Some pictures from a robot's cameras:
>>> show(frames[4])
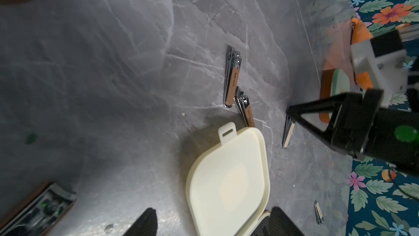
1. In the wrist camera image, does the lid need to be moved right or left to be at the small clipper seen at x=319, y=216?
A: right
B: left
A
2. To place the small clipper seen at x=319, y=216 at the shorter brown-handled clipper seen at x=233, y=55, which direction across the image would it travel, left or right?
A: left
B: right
A
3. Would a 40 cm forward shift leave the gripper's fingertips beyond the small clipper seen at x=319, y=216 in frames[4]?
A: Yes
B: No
A
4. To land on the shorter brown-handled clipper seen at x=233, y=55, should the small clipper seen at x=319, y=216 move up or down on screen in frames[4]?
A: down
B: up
B
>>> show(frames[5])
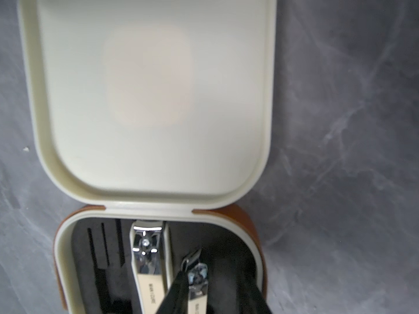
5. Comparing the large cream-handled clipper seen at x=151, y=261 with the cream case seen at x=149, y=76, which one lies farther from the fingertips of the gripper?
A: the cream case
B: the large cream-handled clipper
A
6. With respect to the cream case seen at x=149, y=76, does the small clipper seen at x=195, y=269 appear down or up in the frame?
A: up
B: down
B
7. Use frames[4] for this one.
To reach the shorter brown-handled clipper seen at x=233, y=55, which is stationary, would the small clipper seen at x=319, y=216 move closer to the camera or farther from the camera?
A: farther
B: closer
B
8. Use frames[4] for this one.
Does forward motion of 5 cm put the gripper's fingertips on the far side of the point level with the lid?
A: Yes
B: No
B
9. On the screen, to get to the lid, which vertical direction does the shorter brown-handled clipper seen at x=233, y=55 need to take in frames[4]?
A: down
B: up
A
